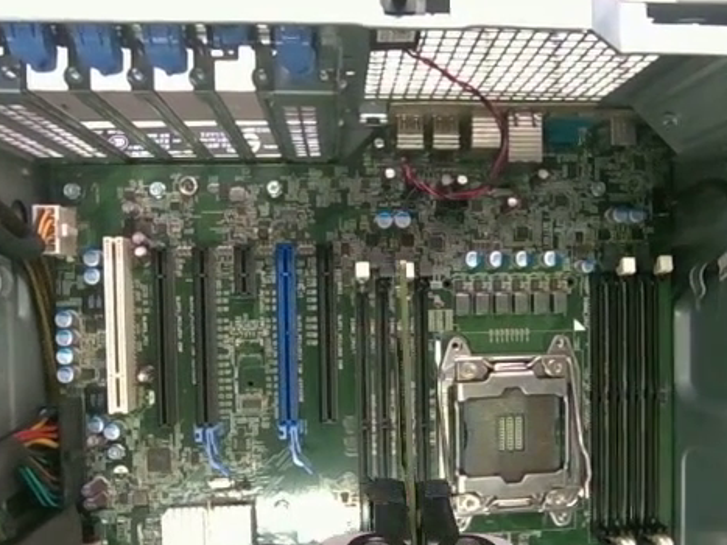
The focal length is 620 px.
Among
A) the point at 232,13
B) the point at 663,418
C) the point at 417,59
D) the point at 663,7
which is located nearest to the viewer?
the point at 232,13

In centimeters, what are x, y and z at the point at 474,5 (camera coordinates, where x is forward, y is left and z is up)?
(17.4, -3.1, 7.4)

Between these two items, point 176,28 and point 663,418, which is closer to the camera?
point 176,28

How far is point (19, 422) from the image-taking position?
28.5 cm

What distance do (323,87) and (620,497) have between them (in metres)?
0.26

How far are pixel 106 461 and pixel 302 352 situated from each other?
0.11m

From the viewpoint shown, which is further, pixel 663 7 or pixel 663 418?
pixel 663 418

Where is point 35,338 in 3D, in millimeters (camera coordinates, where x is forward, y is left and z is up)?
(305, 162, -33)

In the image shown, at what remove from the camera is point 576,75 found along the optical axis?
0.844 ft

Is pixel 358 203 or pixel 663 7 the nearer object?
pixel 663 7

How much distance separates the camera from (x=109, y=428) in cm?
30.4

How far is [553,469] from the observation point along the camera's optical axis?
1.039 feet

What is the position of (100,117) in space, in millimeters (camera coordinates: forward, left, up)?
(244, 101, 60)

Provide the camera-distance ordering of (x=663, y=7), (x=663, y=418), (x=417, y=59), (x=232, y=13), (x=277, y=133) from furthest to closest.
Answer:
1. (x=663, y=418)
2. (x=277, y=133)
3. (x=417, y=59)
4. (x=663, y=7)
5. (x=232, y=13)

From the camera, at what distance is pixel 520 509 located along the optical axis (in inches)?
12.36

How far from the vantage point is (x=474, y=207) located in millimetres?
324

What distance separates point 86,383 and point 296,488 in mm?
119

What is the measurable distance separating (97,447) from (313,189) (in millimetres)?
171

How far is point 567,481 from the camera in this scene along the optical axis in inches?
12.44

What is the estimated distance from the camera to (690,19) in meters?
0.20

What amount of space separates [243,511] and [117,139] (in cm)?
18.9

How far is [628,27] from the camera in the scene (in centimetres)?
19.1

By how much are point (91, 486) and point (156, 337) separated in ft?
0.27
